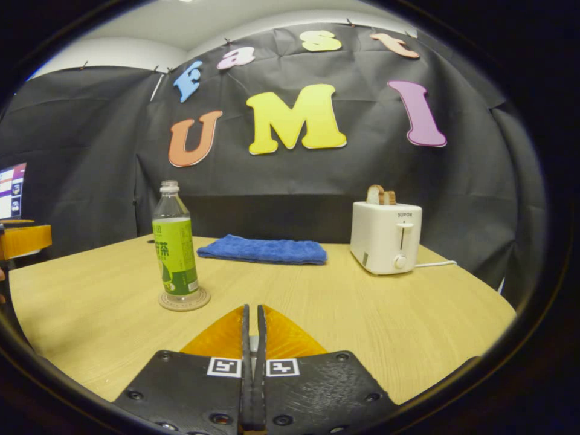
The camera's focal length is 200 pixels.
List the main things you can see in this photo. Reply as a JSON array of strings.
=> ["table", "plastic bottle", "coaster", "blue towel", "toaster", "bread", "colourful letters", "black backdrop", "gripper", "screen"]
depth of the surface at (101, 265)
(Unit: cm) No need to be exact. Reply in plain English.
=> The surface at (101, 265) appears at a camera distance of 31 cm.
Could you estimate how far the surface at (156, 201) is from the camera in cm? No need to be exact. Reply in plain English.
=> Seen from the camera, the surface at (156, 201) lies at a depth of 79 cm.
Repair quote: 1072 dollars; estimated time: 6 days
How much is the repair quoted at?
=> 1072 dollars
Measure the straight-line distance from the surface at (190, 194) to the surface at (363, 323). (Unit: cm) No need to be exact. Reply in plain English.
=> The surface at (363, 323) lies at a distance from the surface at (190, 194) of about 80 cm.
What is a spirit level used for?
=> It is used to check whether a surface is perfectly horizontal or vertical.
what depth is the surface at (196, 132) at
(Unit: cm) No need to be exact. Reply in plain English.
=> The camera depth at the surface at (196, 132) is 74 cm.
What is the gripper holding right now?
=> Nothing
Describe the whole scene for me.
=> A gripper with orange fingers points across a light wooden table, seen through a wide fisheye lens. Several household items are laid out on the table, with a black sheet hung behind them. Large colourful letters are fixed to the sheet.
